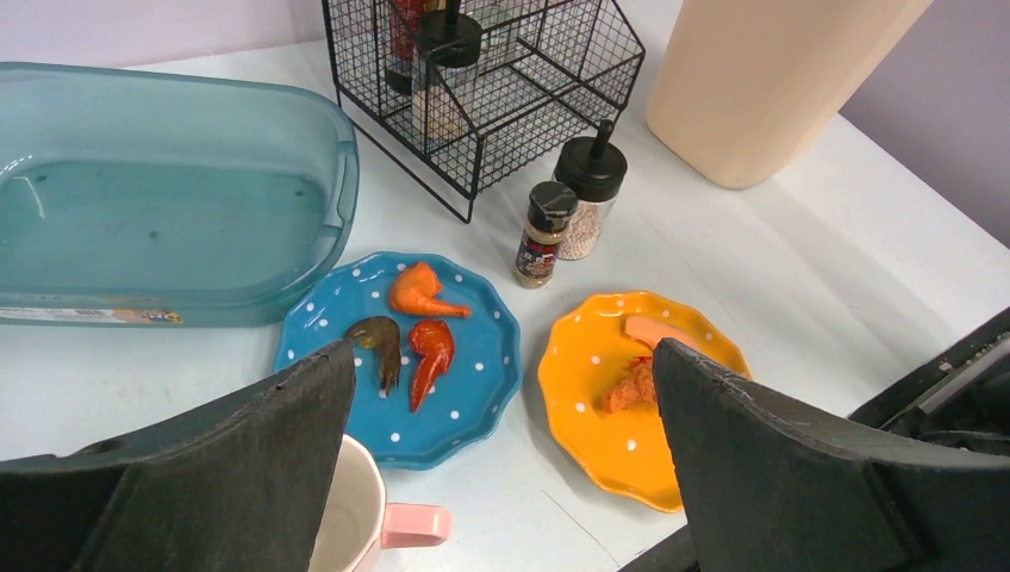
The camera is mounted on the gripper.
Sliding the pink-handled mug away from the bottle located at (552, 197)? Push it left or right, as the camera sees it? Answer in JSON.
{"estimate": "left"}

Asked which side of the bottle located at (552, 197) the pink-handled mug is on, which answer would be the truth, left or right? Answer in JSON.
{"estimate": "left"}

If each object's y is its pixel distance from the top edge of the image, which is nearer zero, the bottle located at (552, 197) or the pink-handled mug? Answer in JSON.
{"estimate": "the bottle"}

